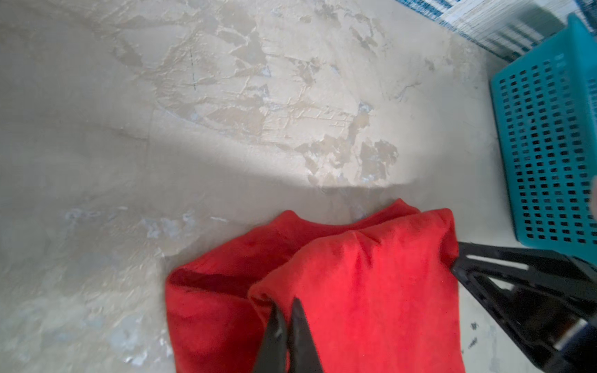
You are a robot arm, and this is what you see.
Given the teal plastic basket located at column 558, row 138 and the spot at pixel column 276, row 299, return the one farther from the camera. -> the teal plastic basket located at column 558, row 138
What distance is the spot at pixel column 408, row 125 from the camera at, in centimeters? Round it. -> 28cm
Distance of the teal plastic basket located at column 558, row 138 relative to the spot at pixel column 35, row 202, in centimeters? Round it. -> 56cm
What's the spatial distance between the spot at pixel column 276, row 299 and the spot at pixel column 191, row 203, in centimeters? Round it. -> 9cm
How far back from the lens is the spot at pixel column 35, row 202, in centimeters? Round it. -> 10cm
